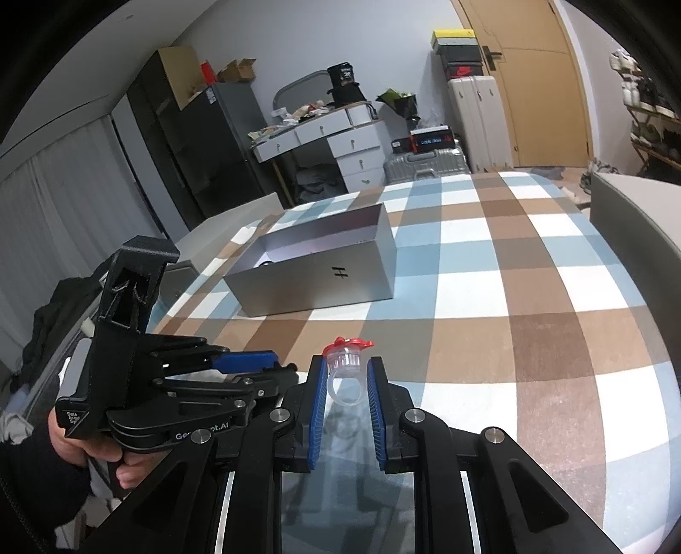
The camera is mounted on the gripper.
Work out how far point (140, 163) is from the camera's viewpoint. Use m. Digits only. 2.05
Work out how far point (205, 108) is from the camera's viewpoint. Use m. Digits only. 1.49
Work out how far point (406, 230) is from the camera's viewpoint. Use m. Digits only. 0.36
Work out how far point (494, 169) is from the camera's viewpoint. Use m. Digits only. 1.24
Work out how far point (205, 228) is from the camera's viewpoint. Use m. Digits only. 0.76
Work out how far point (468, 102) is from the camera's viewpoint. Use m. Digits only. 1.08
